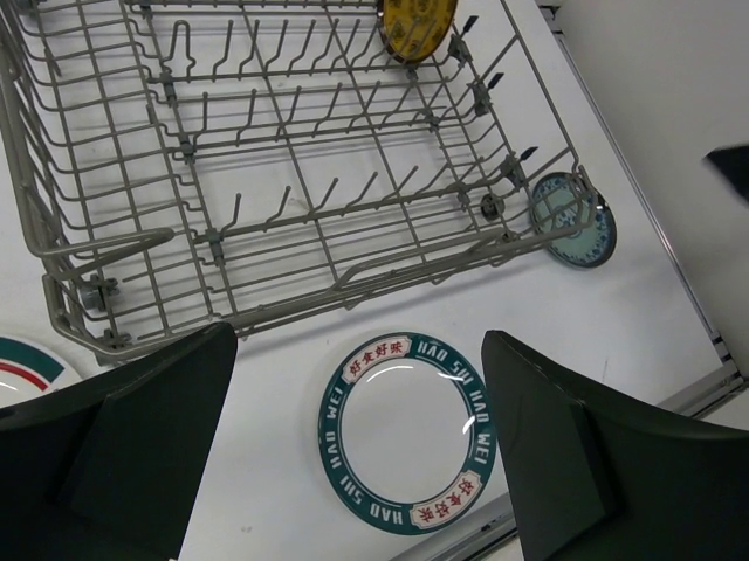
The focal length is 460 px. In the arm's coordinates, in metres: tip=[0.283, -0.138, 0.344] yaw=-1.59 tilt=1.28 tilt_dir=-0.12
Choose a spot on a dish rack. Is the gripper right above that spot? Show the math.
Dish rack: at (229, 160)
Spot straight below the gripper: (249, 420)
Gap right in the picture ≈ -0.054 m
Gap up in the picture ≈ 0.271 m
Picture right, in the arm's axes = (cos(yaw), sin(yaw)) = (cos(-1.59), sin(-1.59)) = (-0.019, -1.000)
Picture up, in the arm's axes = (-sin(yaw), cos(yaw)) = (1.000, -0.019)
Move = gap right * picture right + gap up * picture up = -0.054 * (-0.019, -1.000) + 0.271 * (1.000, -0.019) = (0.272, 0.049) m
New position = tip + move = (0.283, -0.138) + (0.272, 0.049) = (0.555, -0.089) m
Length of the move = sqrt(0.272^2 + 0.049^2) = 0.276 m
Lined up (within 0.02 m)? 0.276 >= 0.02, so no
